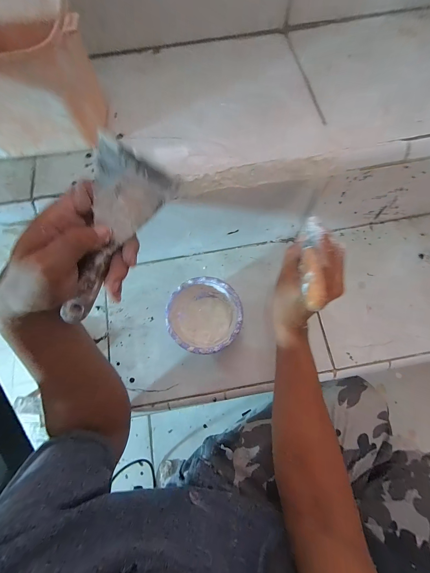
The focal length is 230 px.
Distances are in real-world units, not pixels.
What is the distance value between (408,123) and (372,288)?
0.267m

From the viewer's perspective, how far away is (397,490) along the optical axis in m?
0.396

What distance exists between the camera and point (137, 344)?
433mm

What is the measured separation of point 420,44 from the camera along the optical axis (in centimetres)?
35.9

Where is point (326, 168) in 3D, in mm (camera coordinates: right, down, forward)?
(153, -162, 315)

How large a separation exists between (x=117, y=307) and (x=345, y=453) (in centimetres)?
48.8

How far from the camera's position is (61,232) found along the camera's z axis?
0.185 m

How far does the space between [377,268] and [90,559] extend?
0.569m

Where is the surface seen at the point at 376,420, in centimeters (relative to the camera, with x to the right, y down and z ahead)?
(28.8, 23.8, 40.9)

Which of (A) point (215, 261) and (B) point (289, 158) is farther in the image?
(A) point (215, 261)

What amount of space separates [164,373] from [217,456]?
18.9cm

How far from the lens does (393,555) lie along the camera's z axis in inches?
12.95

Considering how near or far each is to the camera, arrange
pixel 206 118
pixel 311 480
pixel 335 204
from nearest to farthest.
pixel 311 480 → pixel 206 118 → pixel 335 204

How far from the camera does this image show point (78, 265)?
0.656 ft

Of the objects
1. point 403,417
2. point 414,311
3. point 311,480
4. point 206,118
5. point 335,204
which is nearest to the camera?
point 311,480

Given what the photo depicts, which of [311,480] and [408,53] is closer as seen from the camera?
[311,480]

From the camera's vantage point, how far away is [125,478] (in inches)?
20.92

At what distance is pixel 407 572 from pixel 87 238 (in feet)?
1.886

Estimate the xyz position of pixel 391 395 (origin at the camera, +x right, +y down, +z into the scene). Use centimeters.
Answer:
(43.6, 27.0, 56.8)

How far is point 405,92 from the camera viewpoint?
335 mm

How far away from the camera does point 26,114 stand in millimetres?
265

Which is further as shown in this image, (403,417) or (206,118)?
(403,417)

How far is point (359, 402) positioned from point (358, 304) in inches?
7.09
